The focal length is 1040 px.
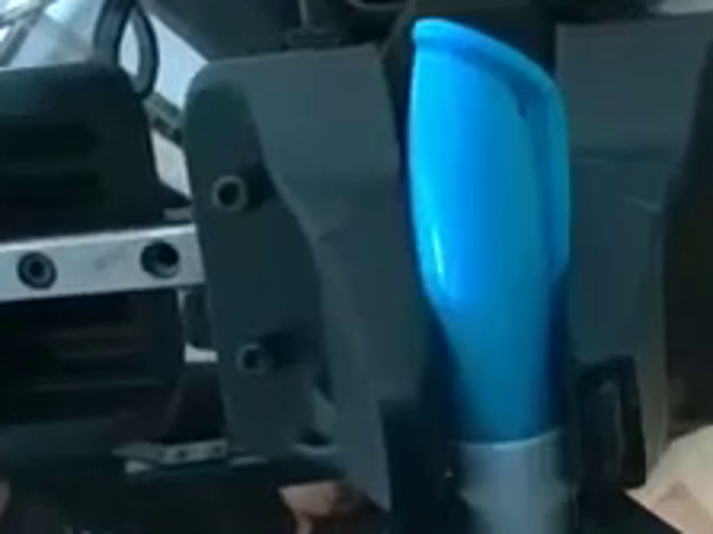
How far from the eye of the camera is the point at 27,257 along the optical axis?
162 mm

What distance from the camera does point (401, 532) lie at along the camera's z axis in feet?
0.296

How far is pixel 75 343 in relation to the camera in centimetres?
17.3

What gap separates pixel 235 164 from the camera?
0.468 feet

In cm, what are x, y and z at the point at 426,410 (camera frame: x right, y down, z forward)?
(0.7, 1.3, 9.4)

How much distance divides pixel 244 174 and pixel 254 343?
2.3 centimetres

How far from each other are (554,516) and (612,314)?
0.020m

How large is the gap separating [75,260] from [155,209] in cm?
1.5

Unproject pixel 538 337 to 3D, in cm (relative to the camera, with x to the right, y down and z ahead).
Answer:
(1.6, 0.6, 9.2)

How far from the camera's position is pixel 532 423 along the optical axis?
0.306 ft

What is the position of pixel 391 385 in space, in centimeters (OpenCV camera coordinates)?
(0.3, 1.1, 9.3)

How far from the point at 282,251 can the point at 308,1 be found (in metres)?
0.058

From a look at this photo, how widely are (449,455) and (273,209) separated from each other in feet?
0.180

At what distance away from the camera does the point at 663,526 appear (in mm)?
90

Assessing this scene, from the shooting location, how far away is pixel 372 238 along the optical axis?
0.365 feet

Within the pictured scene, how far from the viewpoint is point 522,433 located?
0.306 feet

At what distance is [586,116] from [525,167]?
52mm

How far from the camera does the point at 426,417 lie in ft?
0.307
